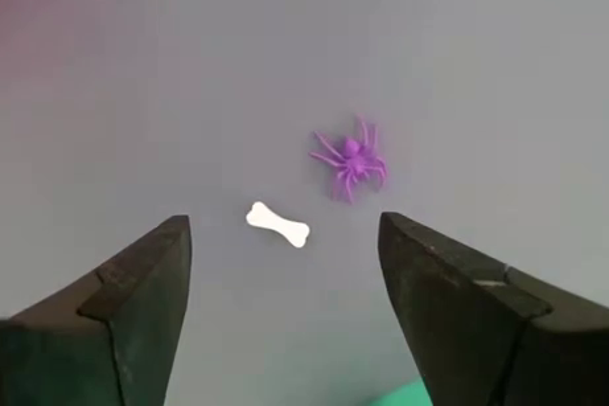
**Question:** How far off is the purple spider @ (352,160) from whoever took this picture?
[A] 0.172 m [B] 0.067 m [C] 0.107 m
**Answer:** A

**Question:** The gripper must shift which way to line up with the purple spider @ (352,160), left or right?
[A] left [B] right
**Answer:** B

